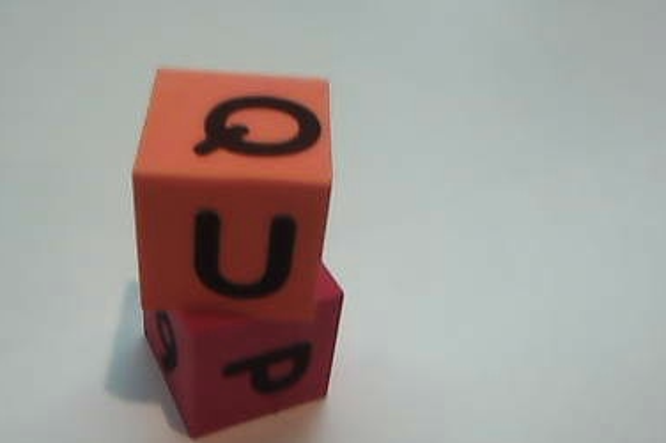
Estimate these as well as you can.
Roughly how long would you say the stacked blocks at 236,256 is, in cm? 11.5 centimeters
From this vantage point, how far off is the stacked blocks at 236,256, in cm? 22.4 centimeters
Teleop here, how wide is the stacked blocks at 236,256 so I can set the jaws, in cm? 5.3 centimeters
